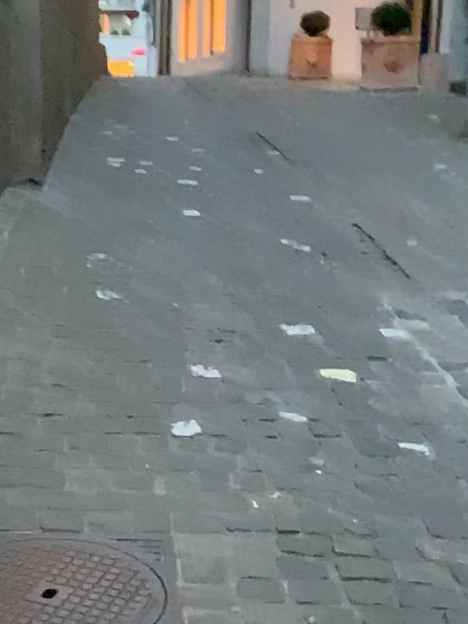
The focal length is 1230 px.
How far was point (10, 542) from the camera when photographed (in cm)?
262

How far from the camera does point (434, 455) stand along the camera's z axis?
10.6ft

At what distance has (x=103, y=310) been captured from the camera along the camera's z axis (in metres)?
4.22

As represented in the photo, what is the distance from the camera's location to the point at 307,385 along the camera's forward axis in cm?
366

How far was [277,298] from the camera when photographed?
4.51m
